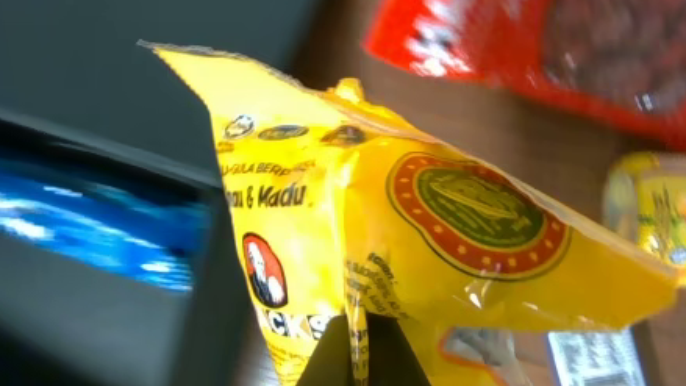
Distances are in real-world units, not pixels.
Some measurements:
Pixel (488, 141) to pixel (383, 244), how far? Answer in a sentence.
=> The actual distance between pixel (488, 141) and pixel (383, 244) is close to 7.4 in.
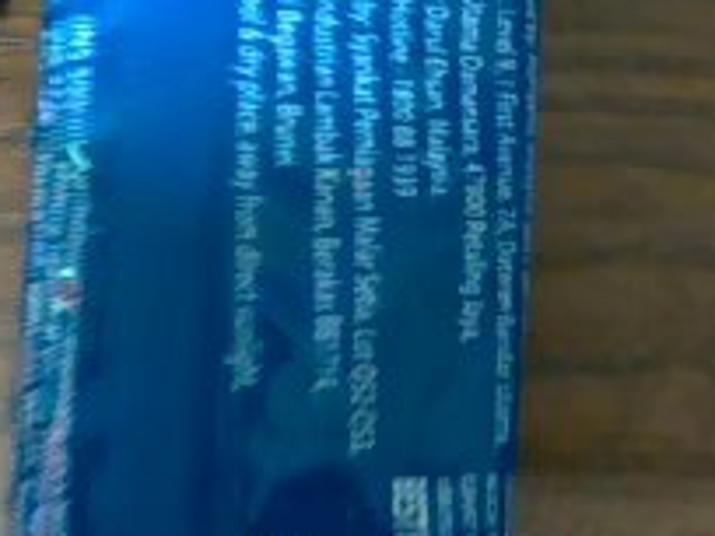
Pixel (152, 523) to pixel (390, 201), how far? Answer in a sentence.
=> The actual distance between pixel (152, 523) and pixel (390, 201) is close to 1.2 in.
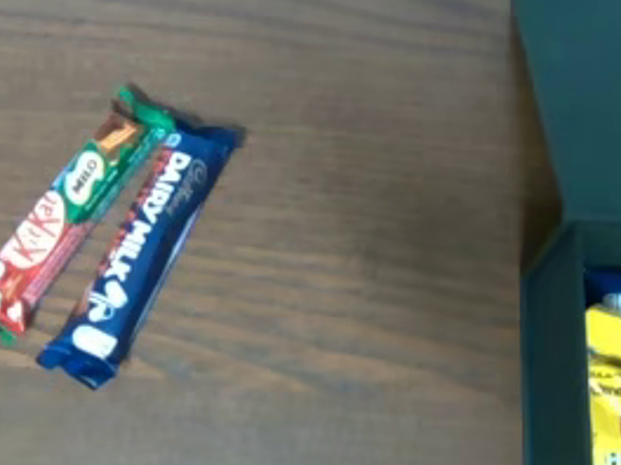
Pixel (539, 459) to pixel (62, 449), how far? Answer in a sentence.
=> The actual distance between pixel (539, 459) and pixel (62, 449) is close to 8.6 in.
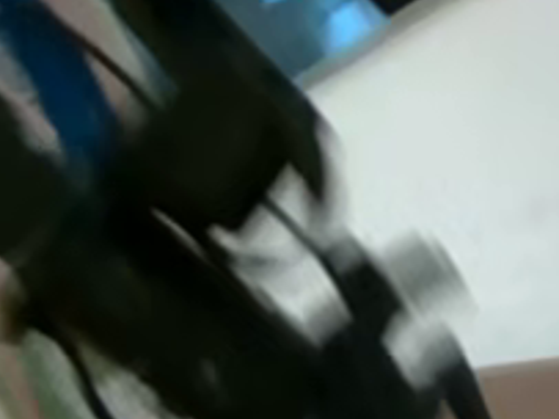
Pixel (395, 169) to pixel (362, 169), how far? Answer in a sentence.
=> The actual distance between pixel (395, 169) and pixel (362, 169) is close to 2.2 in.
